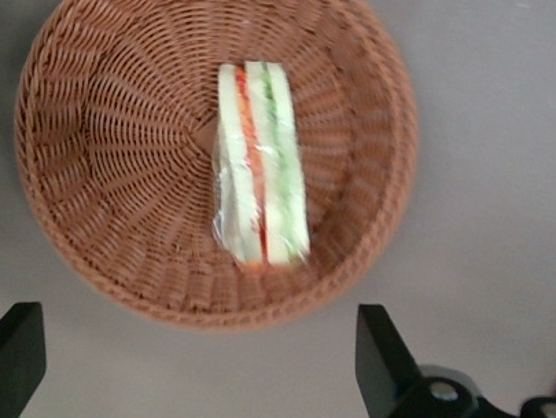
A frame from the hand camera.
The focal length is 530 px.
Q1. Is the round brown basket at (109, 147) farther from the left or right edge of the photo?
A1. right

Q2. To centre the round brown basket at (109, 147) in the next shot, should the wrist yaw right or left?
A2. left

